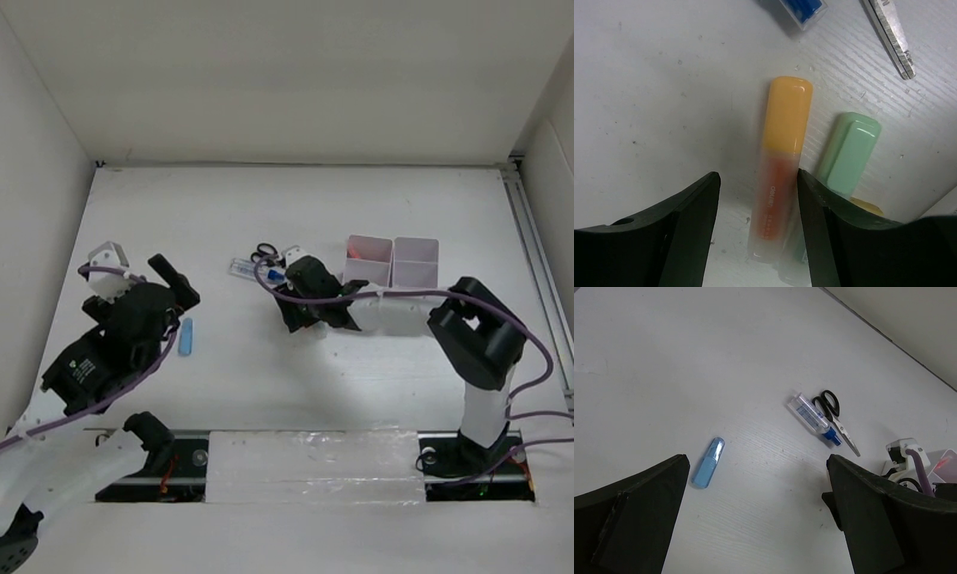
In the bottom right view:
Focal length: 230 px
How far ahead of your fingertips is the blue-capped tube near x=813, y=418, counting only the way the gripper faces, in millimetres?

222

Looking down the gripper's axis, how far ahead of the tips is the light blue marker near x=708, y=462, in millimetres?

114

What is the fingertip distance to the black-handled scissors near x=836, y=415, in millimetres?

378

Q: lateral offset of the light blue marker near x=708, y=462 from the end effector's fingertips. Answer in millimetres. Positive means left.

+86

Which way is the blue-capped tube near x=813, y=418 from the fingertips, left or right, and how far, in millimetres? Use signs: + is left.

-95

